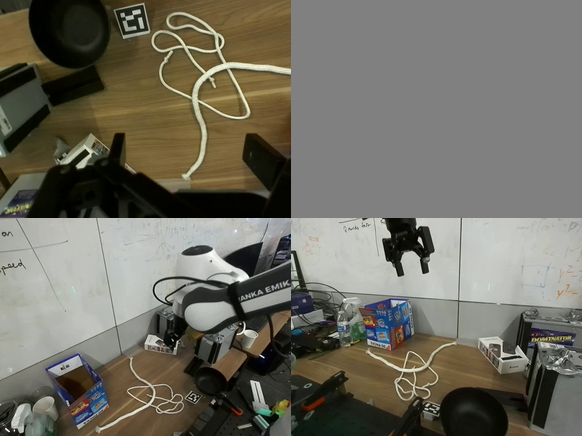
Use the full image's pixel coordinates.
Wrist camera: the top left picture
1. i need the depth for the round black pan at (70, 33)
Approx. 52.8cm
2. distance from camera to the point at (19, 82)?
Approx. 50.8cm
3. So is the point at (221, 49) further from the camera than 100cm, would you say? Answer yes or no.
No
4. quick check: the point at (66, 17) or the point at (53, 134) closer to cam?
The point at (66, 17)
5. Camera-to-point at (52, 19) range?
Approx. 51.0cm
6. How far from the camera would you say the point at (128, 129) is?
Approx. 63.7cm
